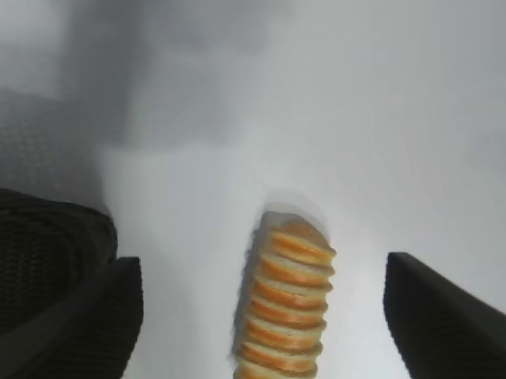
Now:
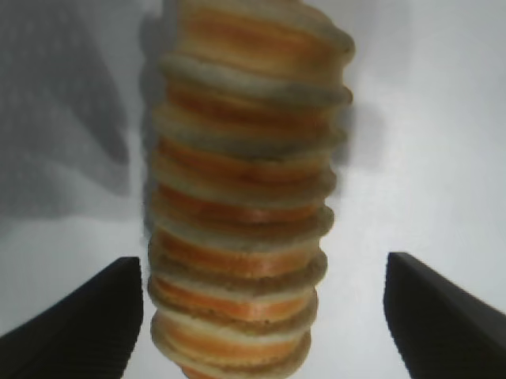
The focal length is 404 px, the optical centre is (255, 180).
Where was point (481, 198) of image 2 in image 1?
[332, 297]
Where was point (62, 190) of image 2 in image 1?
[154, 286]
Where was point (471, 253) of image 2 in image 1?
[331, 323]
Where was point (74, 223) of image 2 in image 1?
[156, 301]
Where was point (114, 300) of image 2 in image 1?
on the gripper
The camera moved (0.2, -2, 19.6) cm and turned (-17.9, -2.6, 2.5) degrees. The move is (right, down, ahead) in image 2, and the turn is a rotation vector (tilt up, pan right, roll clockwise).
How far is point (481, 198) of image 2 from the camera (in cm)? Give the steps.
Same point in image 1: (332, 297)
Lens distortion: small
With the camera's turn undone = (332, 297) rotated by (17.9, 2.6, -2.5) degrees = (350, 164)
Shift in x = 350 − 481 = -131 px
Pixels from centre = 350 − 255 = 95 px
Depth = (focal length × move right − pixels from centre × move ahead) ÷ shift = (404 × 0.2 − 95 × 19.6) ÷ (-131) = (80.8 − 1862) ÷ (-131) = -1781.2 ÷ (-131) = 13.6 cm
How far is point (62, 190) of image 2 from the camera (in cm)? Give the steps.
Same point in image 1: (154, 286)
Lens distortion: small
With the camera's turn undone = (154, 286) rotated by (17.9, 2.6, -2.5) degrees = (178, 161)
Shift in x = 178 − 62 = 116 px
Pixels from centre = 178 − 255 = -77 px
Depth = (focal length × move right − pixels from centre × move ahead) ÷ shift = (404 × 0.2 − (-77) × 19.6) ÷ 116 = (80.8 − (-1509.2)) ÷ 116 = 1590 ÷ 116 = 13.7 cm
